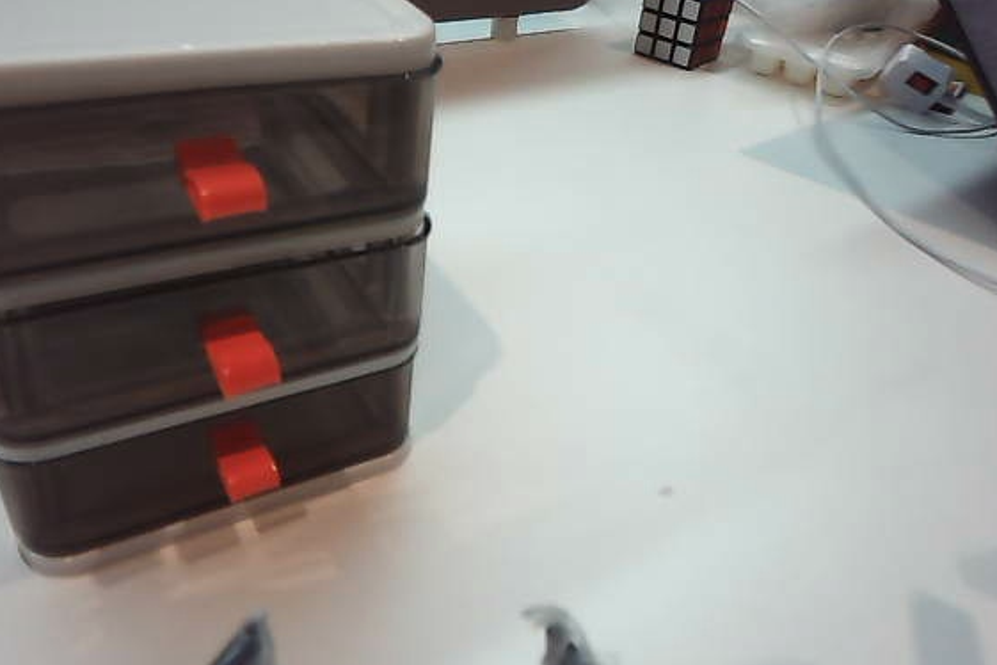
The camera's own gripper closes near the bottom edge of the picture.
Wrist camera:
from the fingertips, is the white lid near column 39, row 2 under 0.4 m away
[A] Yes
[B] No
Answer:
A
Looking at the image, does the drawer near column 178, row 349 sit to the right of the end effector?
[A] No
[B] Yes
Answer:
A
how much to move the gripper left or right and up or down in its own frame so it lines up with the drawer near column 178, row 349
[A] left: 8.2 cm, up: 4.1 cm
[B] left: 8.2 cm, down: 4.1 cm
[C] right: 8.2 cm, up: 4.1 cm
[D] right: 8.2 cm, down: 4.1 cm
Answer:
B
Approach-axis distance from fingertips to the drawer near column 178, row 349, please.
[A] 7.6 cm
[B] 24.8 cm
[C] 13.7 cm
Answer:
C
